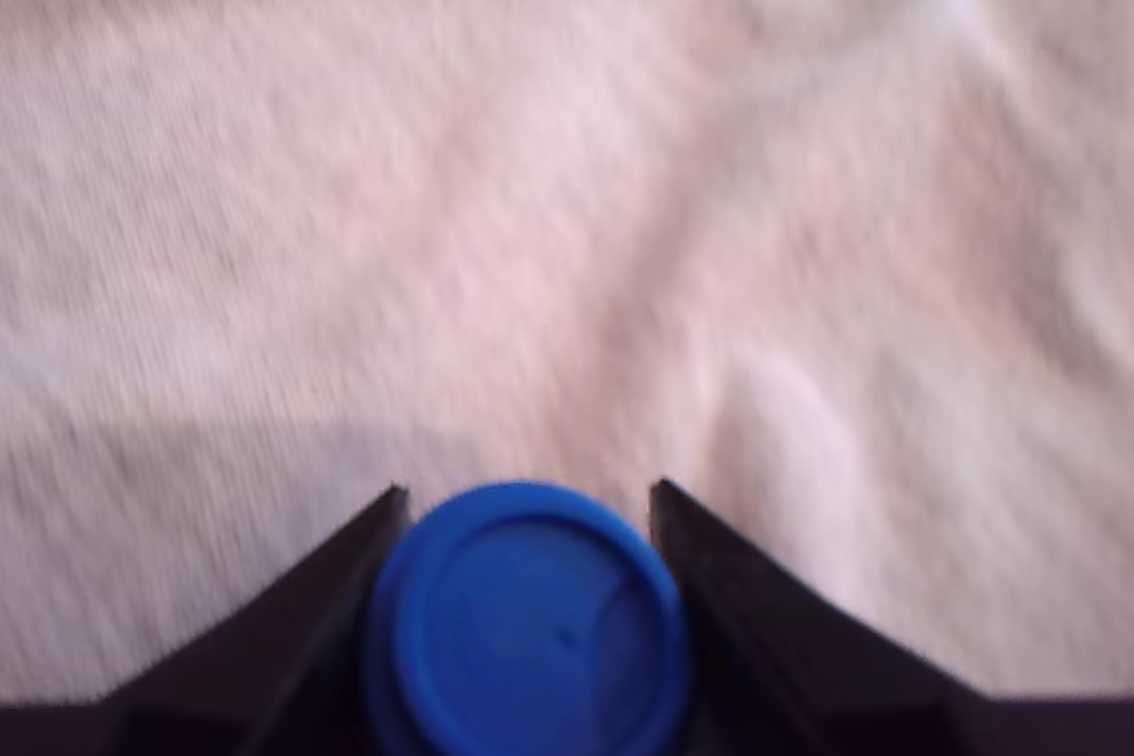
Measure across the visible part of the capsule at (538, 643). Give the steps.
True size ~ 3.3 cm
Opposite edges: (364, 643), (688, 643)
Apparent size = 688 - 364 = 324 px
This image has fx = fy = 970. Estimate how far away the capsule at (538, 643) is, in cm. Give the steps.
Depth = focal length * true size / apparent size = 970 * 3.3 / 324 = 9.9 cm
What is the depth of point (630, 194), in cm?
19.4
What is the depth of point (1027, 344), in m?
0.186
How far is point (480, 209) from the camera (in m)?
0.191
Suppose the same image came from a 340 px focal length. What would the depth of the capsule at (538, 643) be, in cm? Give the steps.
Depth = focal length * true size / apparent size = 340 * 3.3 / 324 = 3.5 cm
